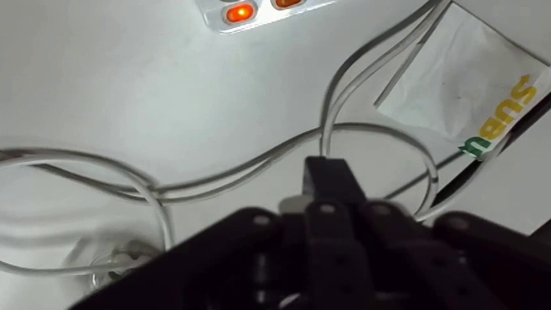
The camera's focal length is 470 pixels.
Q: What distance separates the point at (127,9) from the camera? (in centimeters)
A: 40.0
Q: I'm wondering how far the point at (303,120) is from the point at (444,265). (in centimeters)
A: 40.3
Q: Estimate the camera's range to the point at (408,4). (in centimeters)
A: 45.2
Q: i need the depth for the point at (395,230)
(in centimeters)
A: 12.1
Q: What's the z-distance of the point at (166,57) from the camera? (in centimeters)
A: 43.2
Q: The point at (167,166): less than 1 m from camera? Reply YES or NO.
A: YES
